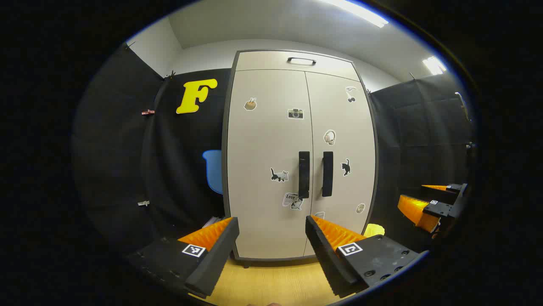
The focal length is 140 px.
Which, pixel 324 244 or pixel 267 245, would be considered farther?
pixel 267 245

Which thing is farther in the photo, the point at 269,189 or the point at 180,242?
the point at 269,189

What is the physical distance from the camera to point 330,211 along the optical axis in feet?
1.28

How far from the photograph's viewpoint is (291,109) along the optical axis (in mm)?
398

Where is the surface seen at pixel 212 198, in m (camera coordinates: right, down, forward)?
(-0.374, 0.315, 0.782)

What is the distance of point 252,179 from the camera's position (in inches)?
15.15

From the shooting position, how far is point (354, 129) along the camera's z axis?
40.5 centimetres

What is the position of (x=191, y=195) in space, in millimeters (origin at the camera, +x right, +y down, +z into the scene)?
(-516, 297, 749)

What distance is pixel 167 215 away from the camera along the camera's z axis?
668 millimetres

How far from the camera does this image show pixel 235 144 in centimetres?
38.6

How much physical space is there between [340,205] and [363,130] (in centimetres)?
31.5

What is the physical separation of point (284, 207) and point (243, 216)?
133 mm

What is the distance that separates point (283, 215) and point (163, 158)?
823 mm

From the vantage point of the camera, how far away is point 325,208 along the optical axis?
389mm

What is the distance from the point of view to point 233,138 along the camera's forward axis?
0.39 m

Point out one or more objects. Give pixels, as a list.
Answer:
- wooden floor (276, 280)

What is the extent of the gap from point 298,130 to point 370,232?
719 mm

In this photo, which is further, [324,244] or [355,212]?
[355,212]
